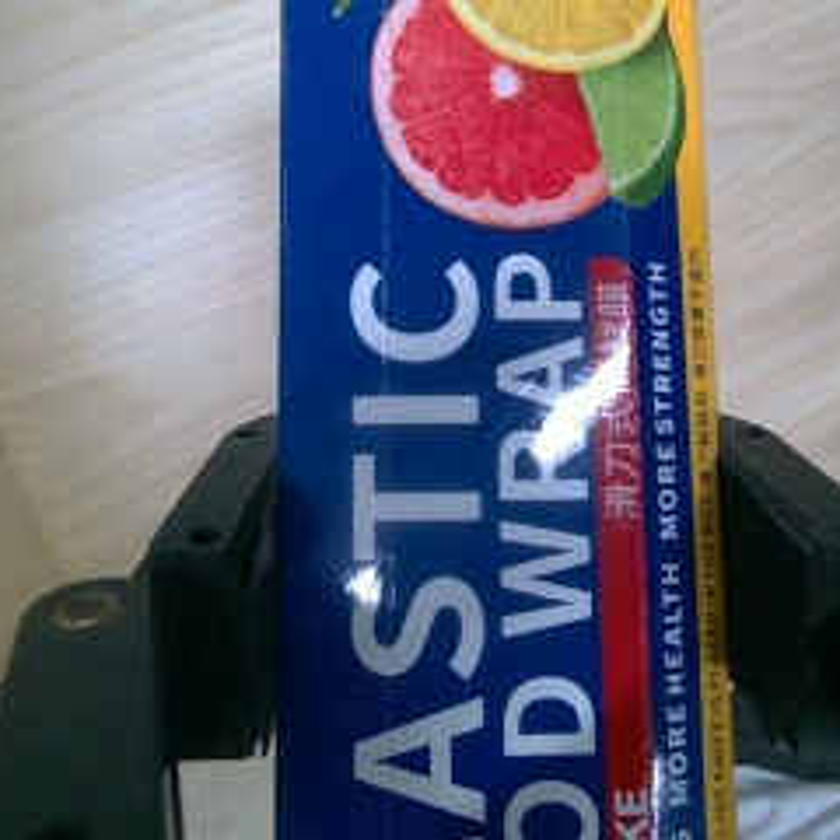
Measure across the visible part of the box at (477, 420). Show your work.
Physical span ≈ 5.1 cm
Endpoints: (278, 420), (715, 420)
Span in the image = 715 − 278 = 437 px
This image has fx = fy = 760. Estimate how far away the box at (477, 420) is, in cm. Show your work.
Depth = focal length × physical span / span in the image = 760 × 5.1 / 437 = 8.9 cm
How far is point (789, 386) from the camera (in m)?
0.37
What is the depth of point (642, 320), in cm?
8.9
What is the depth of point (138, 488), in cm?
30.0
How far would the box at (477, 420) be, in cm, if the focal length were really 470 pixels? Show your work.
Depth = focal length × physical span / span in the image = 470 × 5.1 / 437 = 5.5 cm
